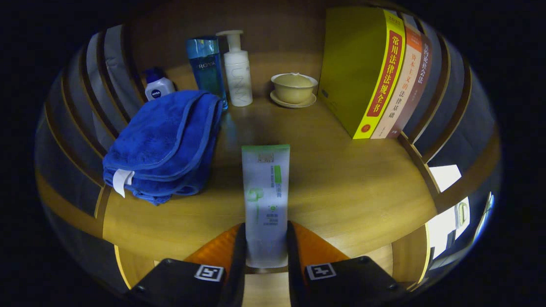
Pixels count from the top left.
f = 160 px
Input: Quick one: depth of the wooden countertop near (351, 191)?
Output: around 180 mm
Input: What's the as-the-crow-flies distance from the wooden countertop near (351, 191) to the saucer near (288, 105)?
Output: around 208 mm
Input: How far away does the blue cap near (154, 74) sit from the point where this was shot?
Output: around 221 mm
